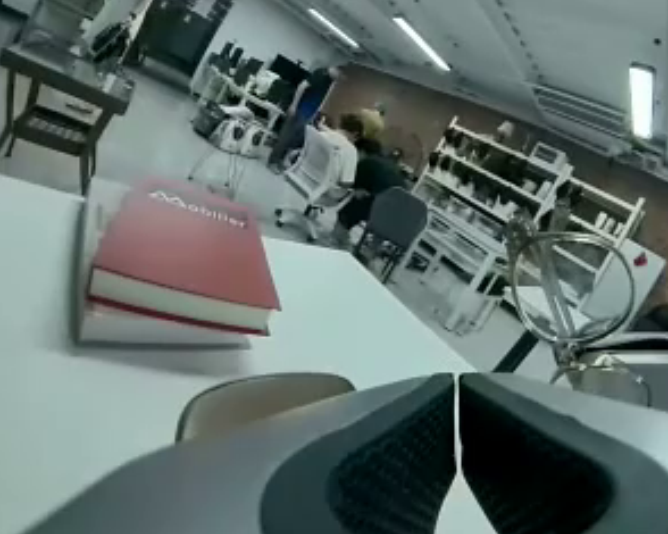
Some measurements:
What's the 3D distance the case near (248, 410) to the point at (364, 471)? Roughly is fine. Best guess: 0.21 metres.
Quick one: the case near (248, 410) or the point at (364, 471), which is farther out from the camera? The case near (248, 410) is further.
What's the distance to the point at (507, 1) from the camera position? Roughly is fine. It's about 2.36 metres away.
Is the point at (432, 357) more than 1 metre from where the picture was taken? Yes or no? No.
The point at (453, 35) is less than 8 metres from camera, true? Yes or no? Yes.
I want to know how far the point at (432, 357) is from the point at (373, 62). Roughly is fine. 5.24 metres or so.
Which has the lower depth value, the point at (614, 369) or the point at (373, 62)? Going with the point at (614, 369).
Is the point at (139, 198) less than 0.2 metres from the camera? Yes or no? No.
